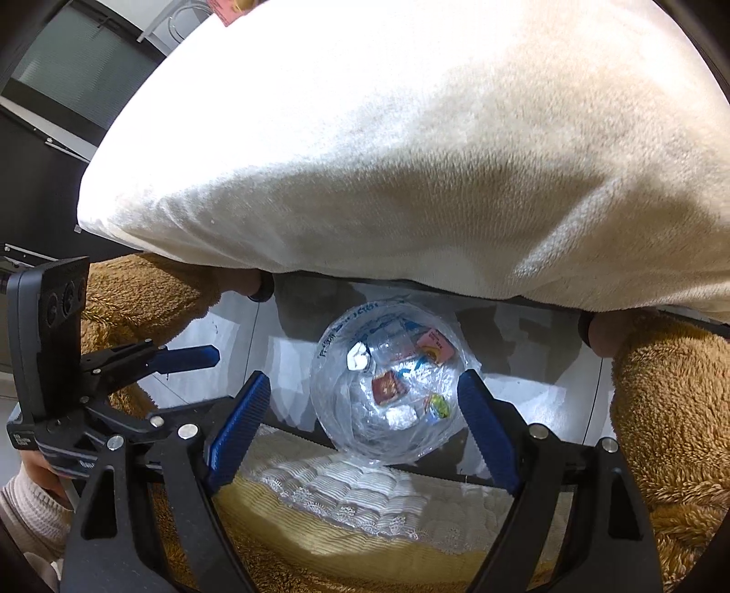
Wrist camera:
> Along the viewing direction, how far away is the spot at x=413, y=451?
35.2cm.
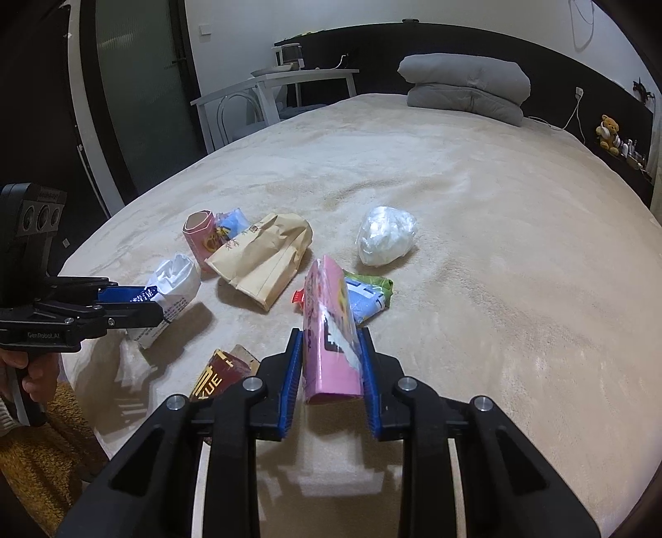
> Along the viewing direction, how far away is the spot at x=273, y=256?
21.1cm.
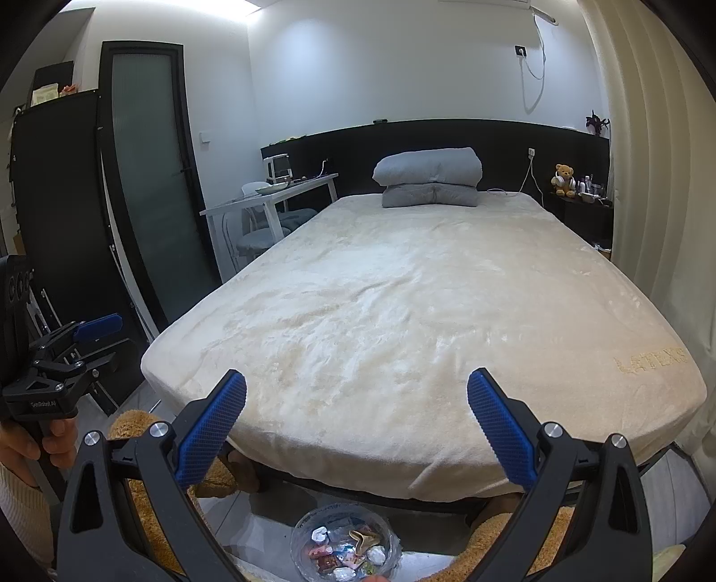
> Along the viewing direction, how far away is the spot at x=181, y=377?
52.7cm.
